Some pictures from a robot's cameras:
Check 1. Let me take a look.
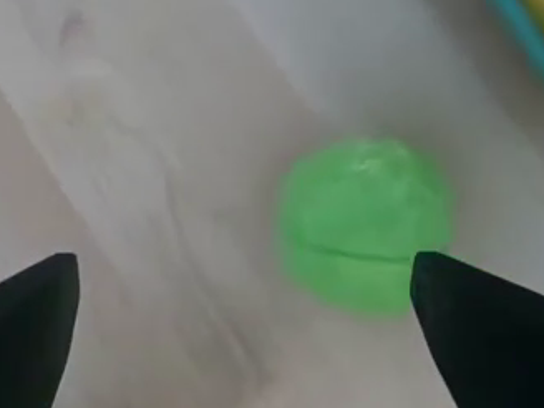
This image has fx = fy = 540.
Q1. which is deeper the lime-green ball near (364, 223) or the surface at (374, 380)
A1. The farther one is the surface at (374, 380).

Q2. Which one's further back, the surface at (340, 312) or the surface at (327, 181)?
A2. The surface at (340, 312) is the more distant one.

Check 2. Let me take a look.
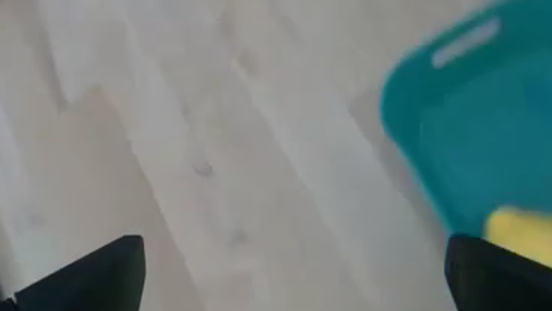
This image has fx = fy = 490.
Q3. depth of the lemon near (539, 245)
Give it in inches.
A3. Its depth is about 8.0 in.

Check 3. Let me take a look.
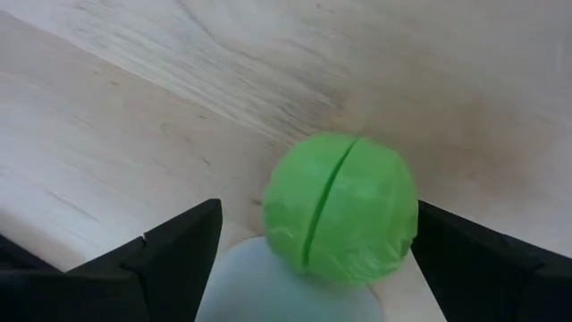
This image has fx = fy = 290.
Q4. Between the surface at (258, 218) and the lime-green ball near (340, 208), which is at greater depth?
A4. The surface at (258, 218).

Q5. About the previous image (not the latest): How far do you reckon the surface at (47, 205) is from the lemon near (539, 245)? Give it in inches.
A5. Close to 12.6 in.

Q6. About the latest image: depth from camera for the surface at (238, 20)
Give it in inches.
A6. Approximately 4.2 in.

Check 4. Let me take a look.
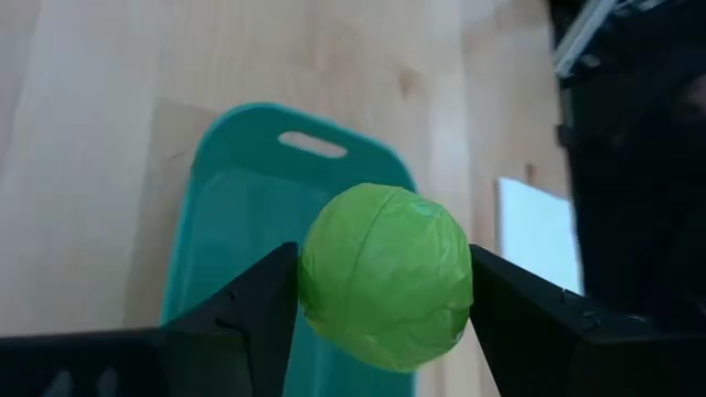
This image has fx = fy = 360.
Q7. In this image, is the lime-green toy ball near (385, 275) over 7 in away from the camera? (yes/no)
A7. no

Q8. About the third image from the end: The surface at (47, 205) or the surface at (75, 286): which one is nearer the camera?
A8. The surface at (75, 286).

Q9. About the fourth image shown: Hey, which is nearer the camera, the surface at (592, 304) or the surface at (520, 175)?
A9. I'd say the surface at (592, 304).

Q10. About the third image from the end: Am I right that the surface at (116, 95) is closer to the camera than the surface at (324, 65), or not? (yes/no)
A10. no

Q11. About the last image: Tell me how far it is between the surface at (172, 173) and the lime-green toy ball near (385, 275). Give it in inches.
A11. Approximately 5.0 in.

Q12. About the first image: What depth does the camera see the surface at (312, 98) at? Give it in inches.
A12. About 7.0 in from the camera.

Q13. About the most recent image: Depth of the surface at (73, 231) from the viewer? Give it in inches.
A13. 5.5 in from the camera.

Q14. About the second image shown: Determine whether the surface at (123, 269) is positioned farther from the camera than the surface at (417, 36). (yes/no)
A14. no

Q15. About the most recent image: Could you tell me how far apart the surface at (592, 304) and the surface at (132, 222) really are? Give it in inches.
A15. Roughly 6.5 in in a straight line.

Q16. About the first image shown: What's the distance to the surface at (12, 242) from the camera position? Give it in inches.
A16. Depth: 8.1 in.

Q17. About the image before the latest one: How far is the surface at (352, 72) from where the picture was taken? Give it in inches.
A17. It's 4.0 in away.

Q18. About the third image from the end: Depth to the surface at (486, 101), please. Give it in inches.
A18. It's 10.1 in away.

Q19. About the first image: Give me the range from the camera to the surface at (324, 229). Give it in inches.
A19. The camera is 5.6 in from the surface at (324, 229).

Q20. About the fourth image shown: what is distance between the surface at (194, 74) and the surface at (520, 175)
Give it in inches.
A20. About 11.6 in.

